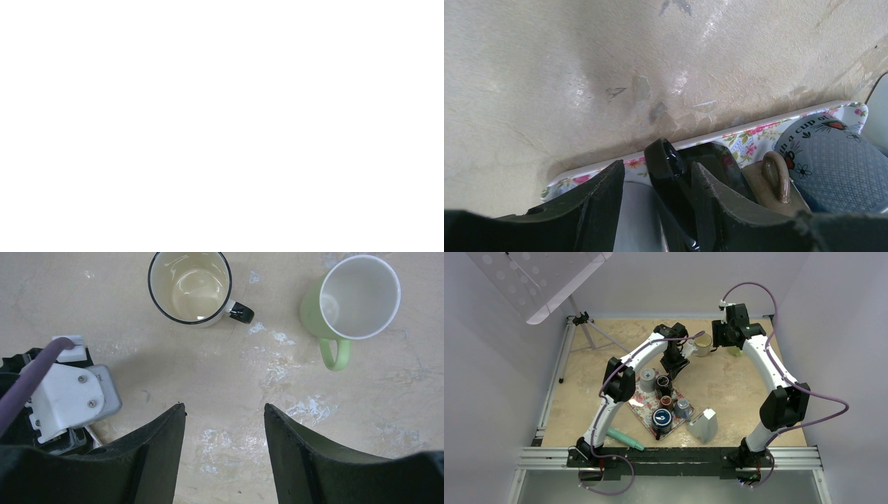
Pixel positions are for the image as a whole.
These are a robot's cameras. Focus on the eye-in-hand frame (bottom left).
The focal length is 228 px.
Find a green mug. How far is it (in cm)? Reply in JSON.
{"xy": [356, 298], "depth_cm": 28.8}
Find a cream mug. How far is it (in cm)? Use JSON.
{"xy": [189, 286], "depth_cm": 32.0}
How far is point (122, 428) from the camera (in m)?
0.351
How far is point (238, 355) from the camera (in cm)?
33.4
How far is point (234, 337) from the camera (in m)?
0.330
